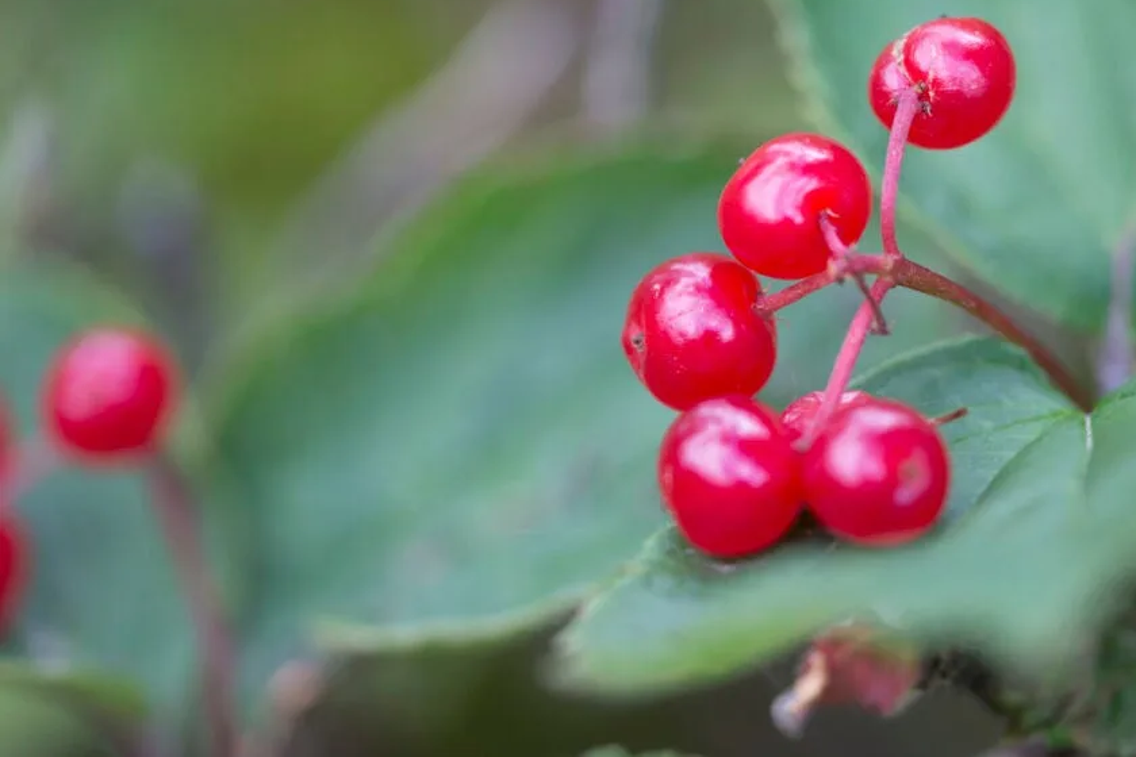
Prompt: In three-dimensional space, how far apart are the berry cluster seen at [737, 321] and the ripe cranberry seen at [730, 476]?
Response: 0.4 inches.

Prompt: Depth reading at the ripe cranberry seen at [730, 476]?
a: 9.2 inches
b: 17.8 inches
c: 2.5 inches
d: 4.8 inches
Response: d

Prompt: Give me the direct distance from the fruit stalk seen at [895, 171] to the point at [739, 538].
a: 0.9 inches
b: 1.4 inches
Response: a

